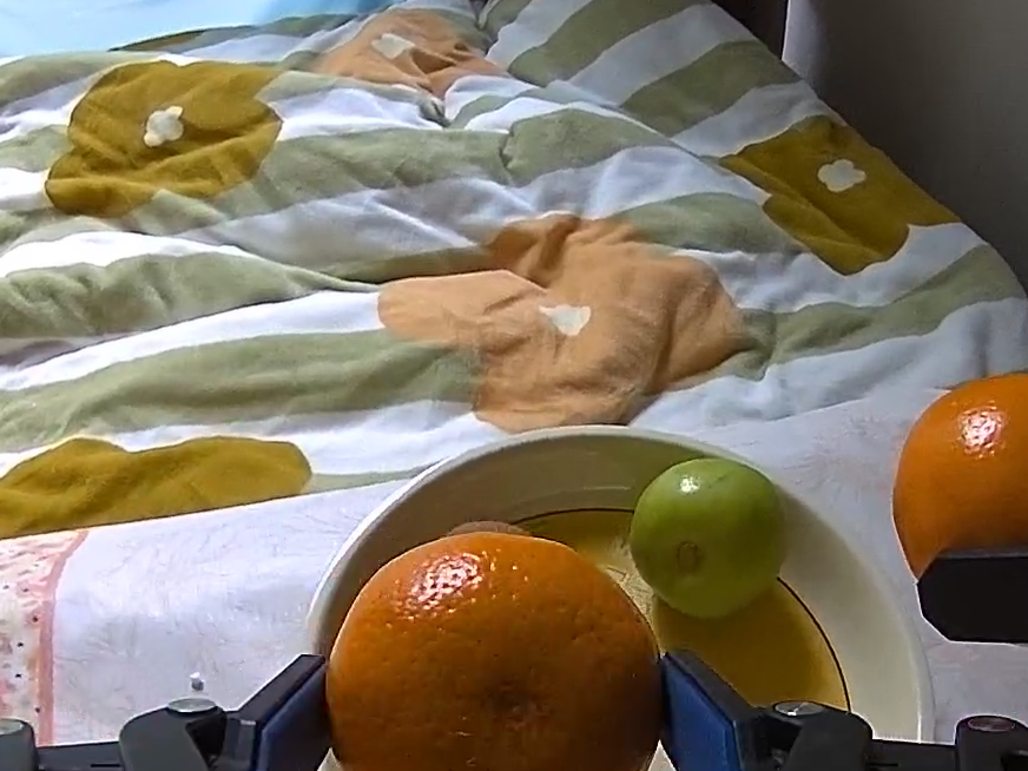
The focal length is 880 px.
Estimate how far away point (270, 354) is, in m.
0.642
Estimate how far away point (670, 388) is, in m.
0.674
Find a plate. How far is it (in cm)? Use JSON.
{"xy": [828, 636], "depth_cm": 29.8}
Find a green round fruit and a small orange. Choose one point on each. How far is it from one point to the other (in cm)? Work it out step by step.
Green round fruit: at (710, 525), depth ≈ 28.1 cm
Small orange: at (494, 689), depth ≈ 13.0 cm
Difference in the image plane ≈ 7.2 cm
Depth difference = 28.1 - 13.0 = 15.1 cm
Distance = √(difference in the image plane² + depth difference²) = √(7.2² + 15.1²) = 16.7 cm
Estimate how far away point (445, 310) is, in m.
0.679
